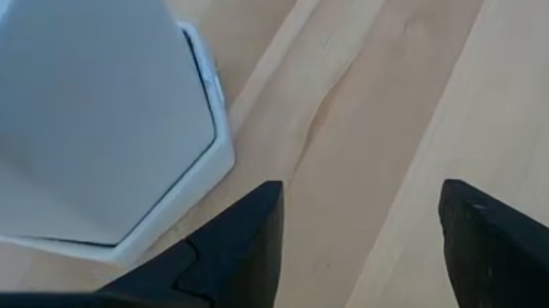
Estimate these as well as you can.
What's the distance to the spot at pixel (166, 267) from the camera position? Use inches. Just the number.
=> 2.7
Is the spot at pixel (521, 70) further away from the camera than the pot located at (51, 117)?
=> Yes.
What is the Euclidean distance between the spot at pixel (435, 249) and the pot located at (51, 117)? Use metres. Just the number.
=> 0.150
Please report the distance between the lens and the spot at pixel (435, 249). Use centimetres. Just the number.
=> 19.7
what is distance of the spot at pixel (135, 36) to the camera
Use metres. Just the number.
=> 0.153
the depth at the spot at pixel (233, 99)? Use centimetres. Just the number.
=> 24.7
